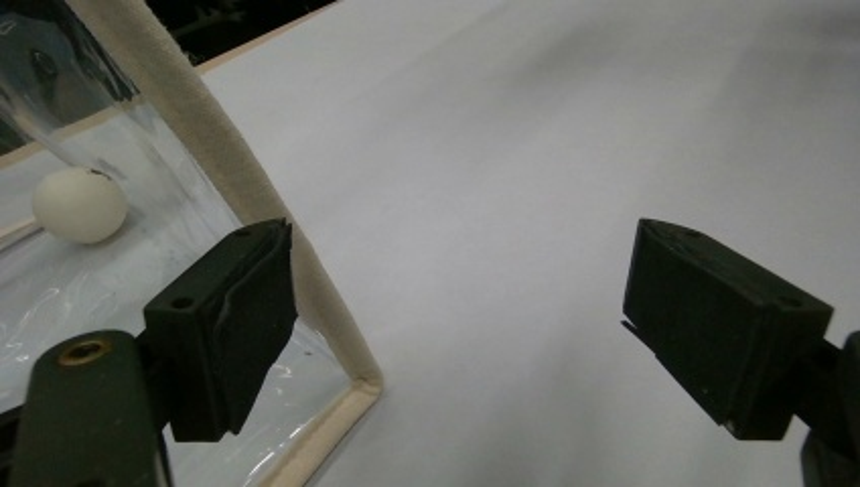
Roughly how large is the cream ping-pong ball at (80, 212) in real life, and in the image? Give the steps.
True size ≈ 4.0 cm
Opposite edges: (80, 167), (80, 242)
Apparent size = 242 − 167 = 75 px
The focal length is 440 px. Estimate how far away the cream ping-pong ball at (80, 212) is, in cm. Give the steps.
Depth = focal length × true size ÷ apparent size = 440 × 4.0 ÷ 75 = 23.5 cm
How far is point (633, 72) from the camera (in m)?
0.299
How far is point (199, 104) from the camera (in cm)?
8.6
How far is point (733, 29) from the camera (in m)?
0.327
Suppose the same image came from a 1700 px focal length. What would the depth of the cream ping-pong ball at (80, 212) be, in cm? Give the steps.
Depth = focal length × true size ÷ apparent size = 1700 × 4.0 ÷ 75 = 90.7 cm
